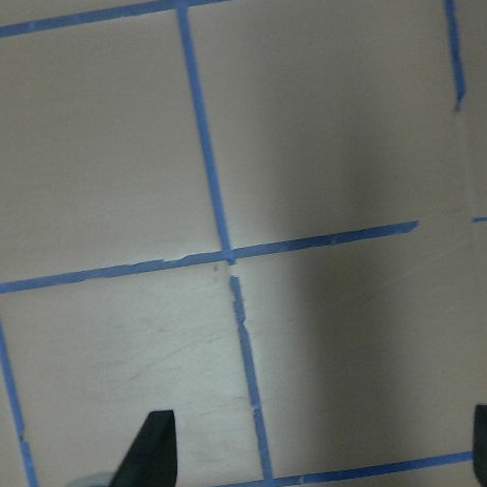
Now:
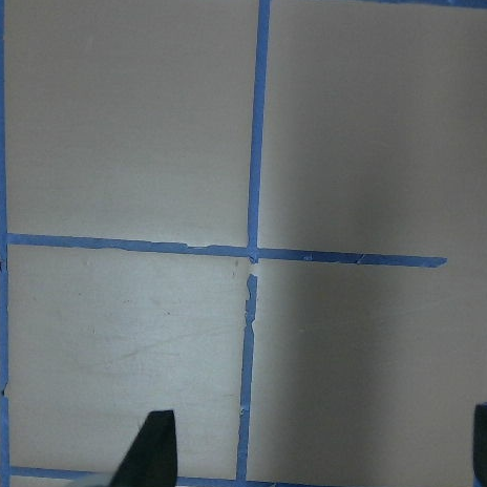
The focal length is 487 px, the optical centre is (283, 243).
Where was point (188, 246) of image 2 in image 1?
[165, 261]
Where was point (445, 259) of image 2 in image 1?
[417, 222]
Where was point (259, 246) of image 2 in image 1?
[233, 247]
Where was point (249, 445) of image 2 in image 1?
[266, 441]
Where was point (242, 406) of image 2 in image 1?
[254, 406]
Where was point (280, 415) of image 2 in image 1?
[290, 406]
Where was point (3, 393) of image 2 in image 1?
[22, 438]
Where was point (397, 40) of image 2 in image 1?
[323, 19]
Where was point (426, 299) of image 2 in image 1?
[407, 265]
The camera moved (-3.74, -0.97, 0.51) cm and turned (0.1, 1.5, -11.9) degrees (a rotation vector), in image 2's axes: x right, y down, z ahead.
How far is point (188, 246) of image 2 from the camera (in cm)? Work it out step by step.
Same point in image 1: (165, 261)
Lens distortion: small
Without the rotation = (165, 261) rotated by (-0.1, -1.5, 11.9) degrees = (150, 236)
Shift in x = 150 − 188 = -38 px
Pixels from centre = 150 − 283 = -133 px
Depth = (focal length × move right − pixels from centre × move ahead) ÷ shift = (487 × (-3.74) − (-133) × 0.51) ÷ (-38) = (-1821.38 − (-67.83)) ÷ (-38) = -1753.55 ÷ (-38) = 46.1 cm
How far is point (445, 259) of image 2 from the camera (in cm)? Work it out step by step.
Same point in image 1: (417, 222)
Lens distortion: small
Without the rotation = (417, 222) rotated by (-0.1, -1.5, 11.9) degrees = (405, 250)
Shift in x = 405 − 445 = -40 px
Pixels from centre = 405 − 283 = 122 px
Depth = (focal length × move right − pixels from centre × move ahead) ÷ shift = (487 × (-3.74) − 122 × 0.51) ÷ (-40) = (-1821.38 − 62.22) ÷ (-40) = -1883.6 ÷ (-40) = 47.1 cm
